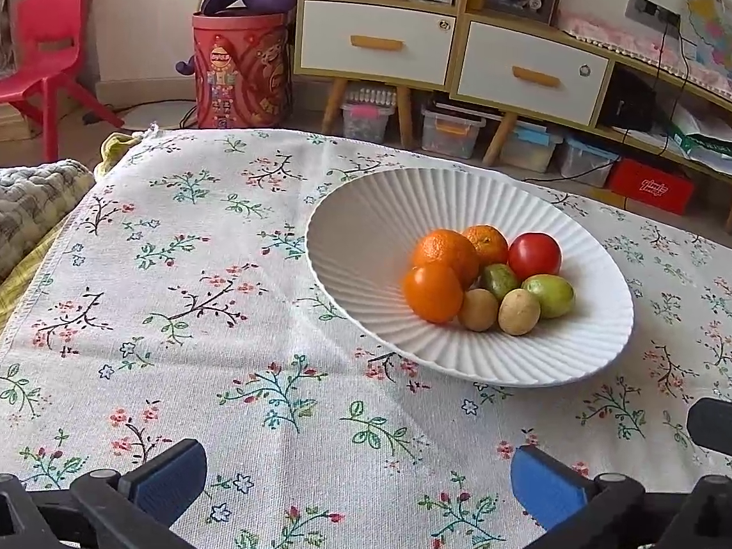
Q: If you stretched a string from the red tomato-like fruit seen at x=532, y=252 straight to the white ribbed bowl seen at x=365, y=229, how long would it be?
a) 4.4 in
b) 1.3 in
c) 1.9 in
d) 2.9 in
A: a)
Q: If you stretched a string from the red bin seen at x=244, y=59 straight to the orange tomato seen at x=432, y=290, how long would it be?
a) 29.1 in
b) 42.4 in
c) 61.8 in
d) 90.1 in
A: b)
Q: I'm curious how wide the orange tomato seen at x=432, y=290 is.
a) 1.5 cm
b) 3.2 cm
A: b)
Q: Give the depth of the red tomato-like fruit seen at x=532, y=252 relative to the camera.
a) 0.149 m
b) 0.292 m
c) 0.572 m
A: b)
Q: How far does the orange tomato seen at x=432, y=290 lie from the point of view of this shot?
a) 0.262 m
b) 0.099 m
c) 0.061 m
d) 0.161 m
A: a)
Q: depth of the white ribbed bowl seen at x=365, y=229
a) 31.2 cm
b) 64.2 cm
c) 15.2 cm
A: a)
